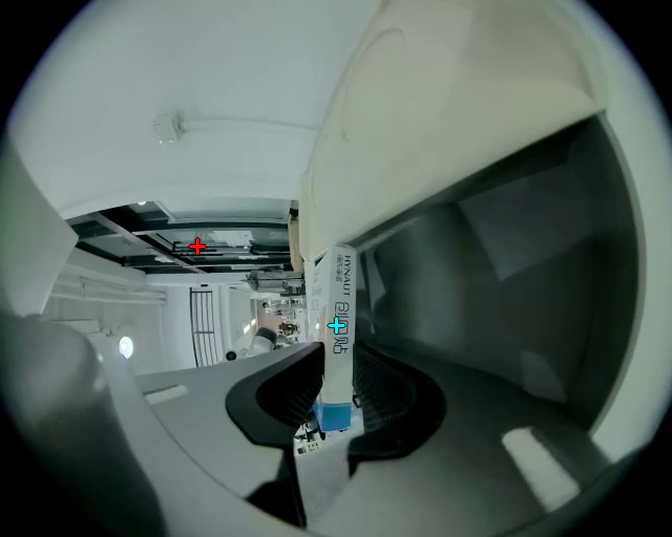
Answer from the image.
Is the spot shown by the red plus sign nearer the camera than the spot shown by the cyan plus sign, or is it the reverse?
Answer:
the spot shown by the cyan plus sign
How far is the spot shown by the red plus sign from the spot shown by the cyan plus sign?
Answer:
2.73 meters
